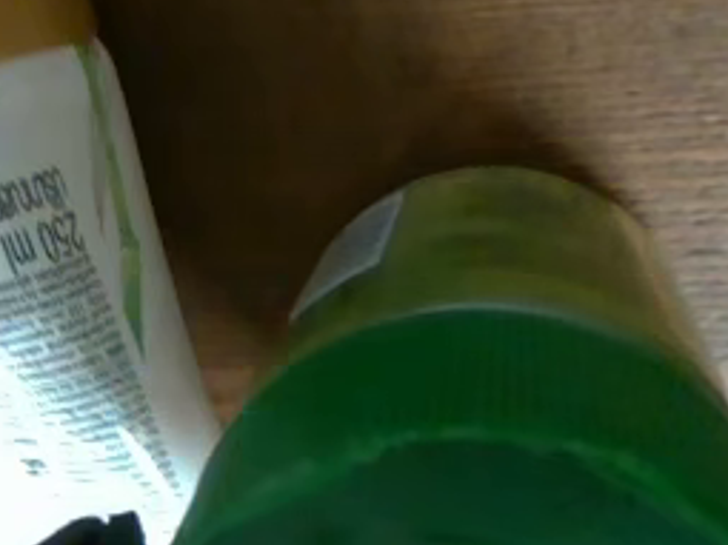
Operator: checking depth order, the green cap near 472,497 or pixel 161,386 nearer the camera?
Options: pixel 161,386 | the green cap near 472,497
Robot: the green cap near 472,497
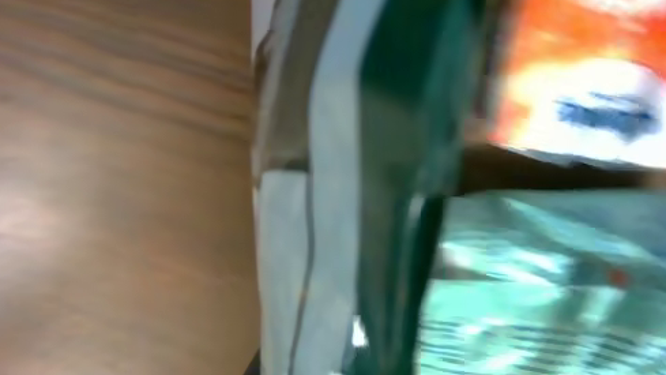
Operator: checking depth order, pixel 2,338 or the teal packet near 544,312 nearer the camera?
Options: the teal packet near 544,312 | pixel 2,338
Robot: the teal packet near 544,312
